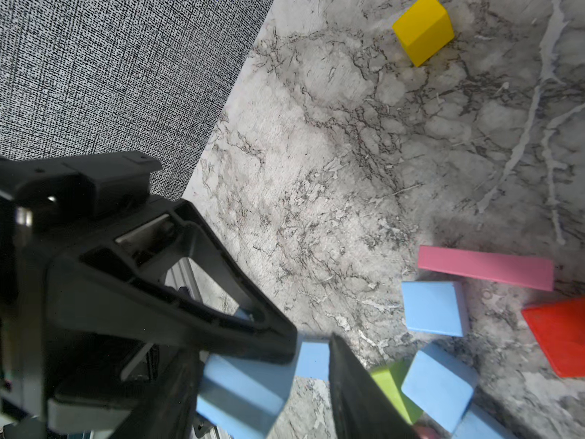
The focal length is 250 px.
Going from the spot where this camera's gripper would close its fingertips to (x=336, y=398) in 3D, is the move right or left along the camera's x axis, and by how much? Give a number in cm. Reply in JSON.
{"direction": "right", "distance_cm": 2.6}

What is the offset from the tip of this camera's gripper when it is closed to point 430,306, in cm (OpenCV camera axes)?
(9.8, 0.4, 7.6)

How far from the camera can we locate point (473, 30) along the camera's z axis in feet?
0.689

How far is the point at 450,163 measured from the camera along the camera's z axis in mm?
206

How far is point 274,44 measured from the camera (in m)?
0.382

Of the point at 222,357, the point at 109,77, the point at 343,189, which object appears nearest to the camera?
the point at 222,357

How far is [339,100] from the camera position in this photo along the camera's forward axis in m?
0.285

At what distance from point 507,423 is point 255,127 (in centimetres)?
37.9

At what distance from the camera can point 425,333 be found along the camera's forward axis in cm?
19.9

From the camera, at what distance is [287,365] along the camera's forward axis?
0.320 feet

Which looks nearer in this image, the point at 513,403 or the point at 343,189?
the point at 513,403

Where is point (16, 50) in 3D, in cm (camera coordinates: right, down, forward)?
(-39.9, -22.8, 30.4)

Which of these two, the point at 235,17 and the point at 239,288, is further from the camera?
the point at 235,17

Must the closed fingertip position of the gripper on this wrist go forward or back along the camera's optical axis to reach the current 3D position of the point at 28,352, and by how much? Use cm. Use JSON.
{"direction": "back", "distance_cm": 2.1}

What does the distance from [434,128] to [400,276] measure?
0.385 feet

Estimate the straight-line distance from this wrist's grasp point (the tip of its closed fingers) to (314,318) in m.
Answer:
0.174

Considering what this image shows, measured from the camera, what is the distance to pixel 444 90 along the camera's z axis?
8.55 inches

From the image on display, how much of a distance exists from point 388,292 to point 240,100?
0.371 meters

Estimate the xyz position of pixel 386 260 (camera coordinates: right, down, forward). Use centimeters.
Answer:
(8.0, 3.3, 22.4)

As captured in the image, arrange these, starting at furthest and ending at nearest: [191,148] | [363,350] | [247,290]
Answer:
[191,148], [363,350], [247,290]

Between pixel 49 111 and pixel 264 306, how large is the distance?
1.655ft

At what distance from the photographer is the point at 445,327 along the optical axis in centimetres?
16.6

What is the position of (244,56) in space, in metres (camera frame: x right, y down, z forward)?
(-0.103, -0.319, 0.497)

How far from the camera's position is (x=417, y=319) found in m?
0.176

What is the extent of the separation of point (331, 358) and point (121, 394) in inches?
3.11

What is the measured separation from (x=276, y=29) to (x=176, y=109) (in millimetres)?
241

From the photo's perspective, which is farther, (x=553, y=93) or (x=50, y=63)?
(x=50, y=63)
